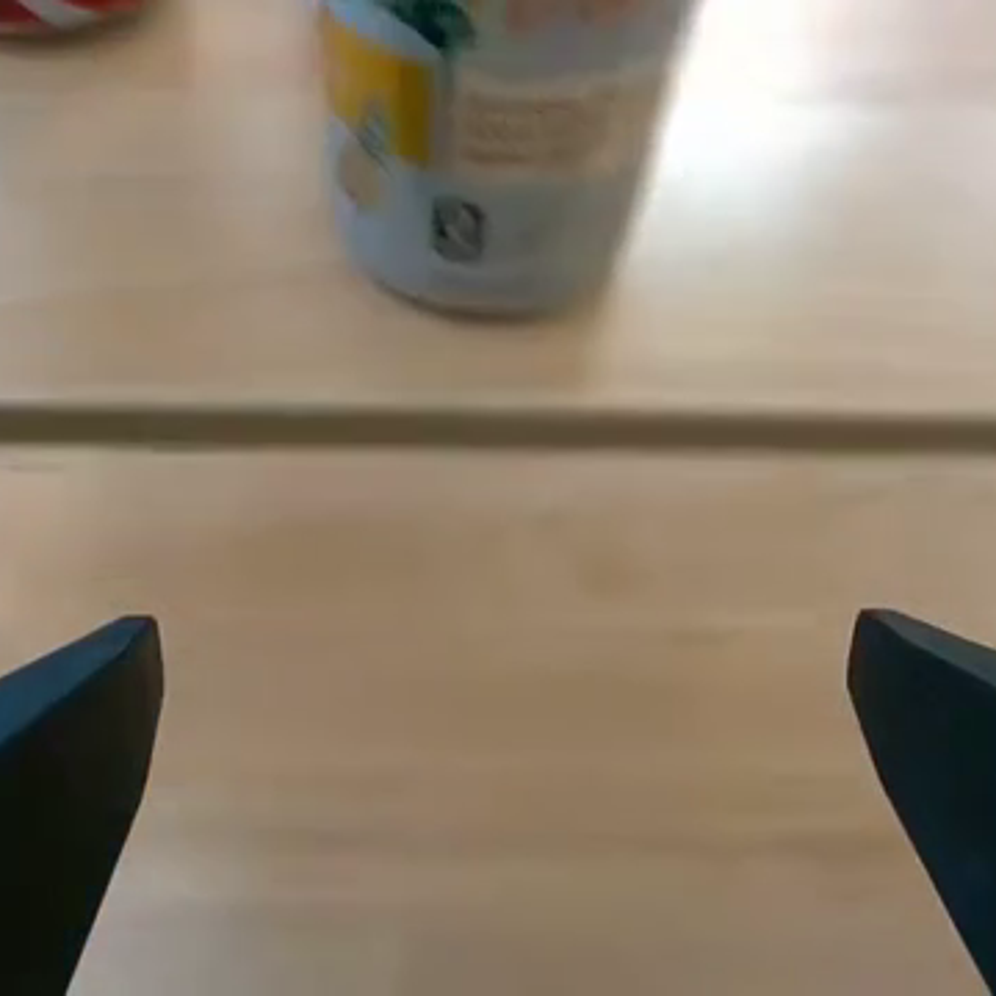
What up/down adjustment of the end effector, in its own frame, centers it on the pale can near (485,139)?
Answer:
up: 0.061 metres
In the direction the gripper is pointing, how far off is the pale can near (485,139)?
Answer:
approximately 0.038 metres
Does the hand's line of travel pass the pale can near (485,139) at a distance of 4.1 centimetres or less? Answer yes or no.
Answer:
no
